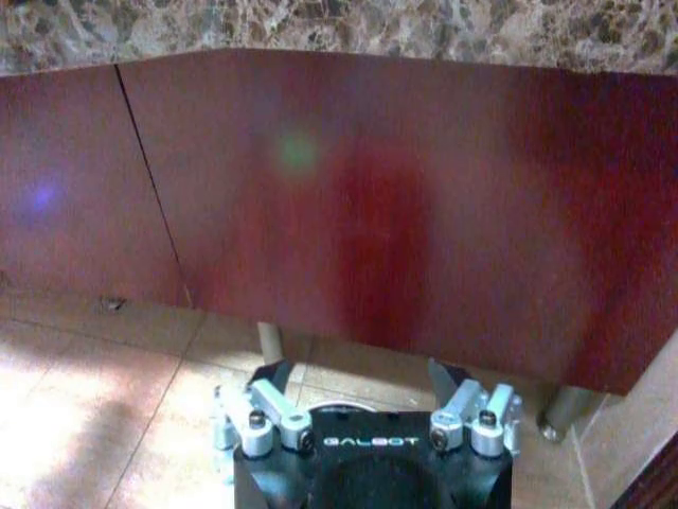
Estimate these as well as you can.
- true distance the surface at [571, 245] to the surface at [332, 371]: 50.6cm
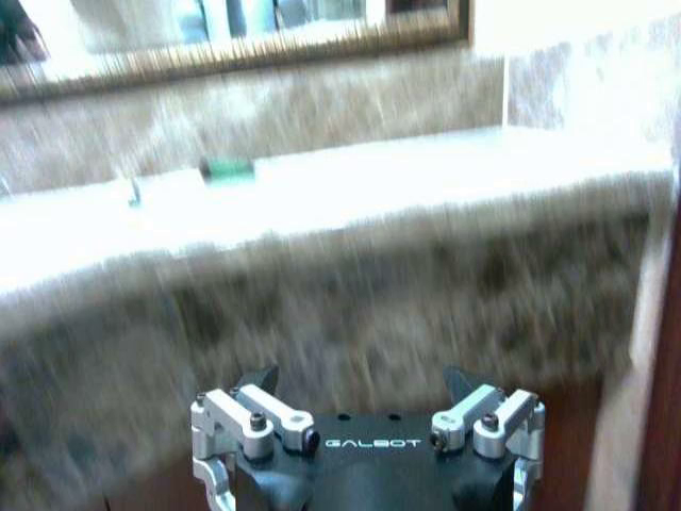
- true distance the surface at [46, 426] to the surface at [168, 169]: 38.4cm
